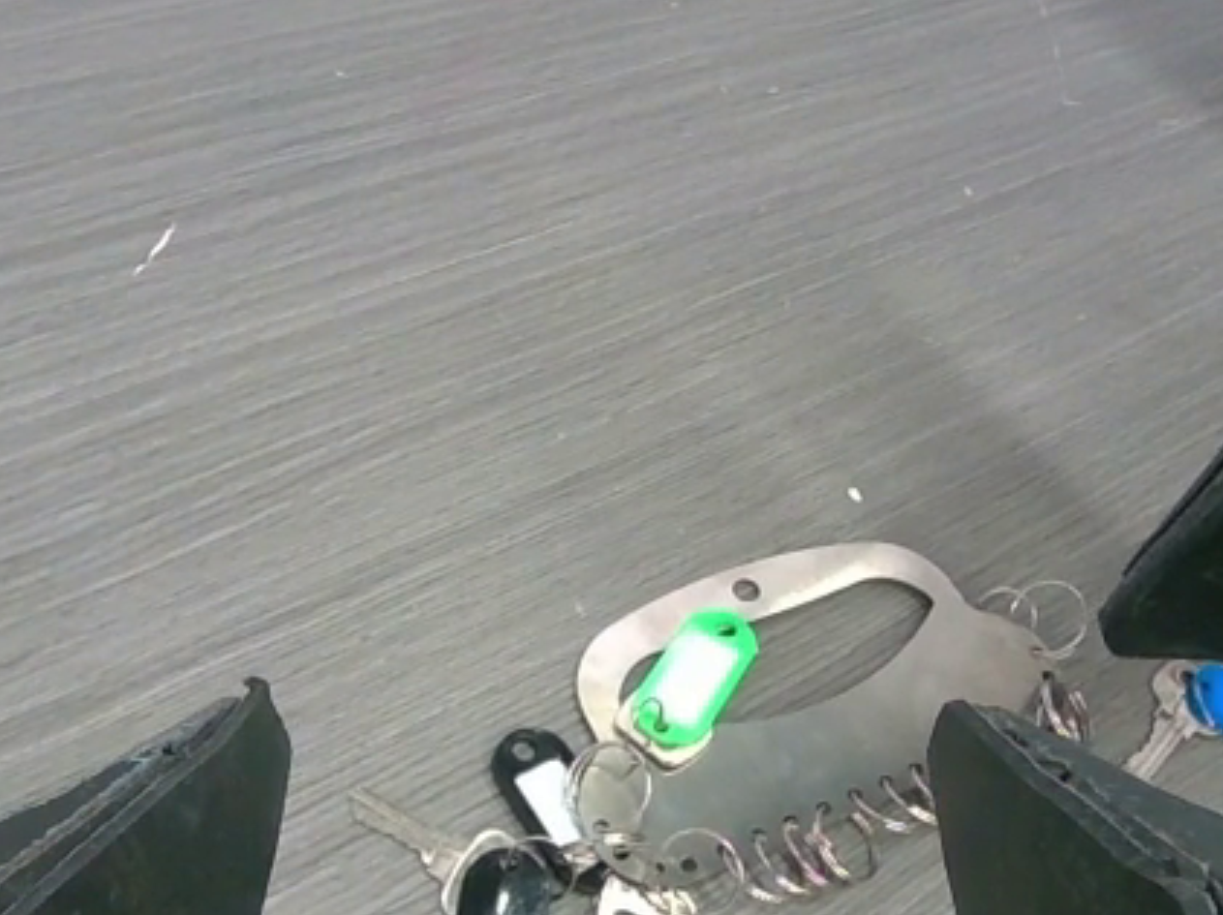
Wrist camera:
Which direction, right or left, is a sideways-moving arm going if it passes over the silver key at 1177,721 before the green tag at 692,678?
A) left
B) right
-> A
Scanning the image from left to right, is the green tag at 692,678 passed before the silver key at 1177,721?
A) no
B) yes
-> B
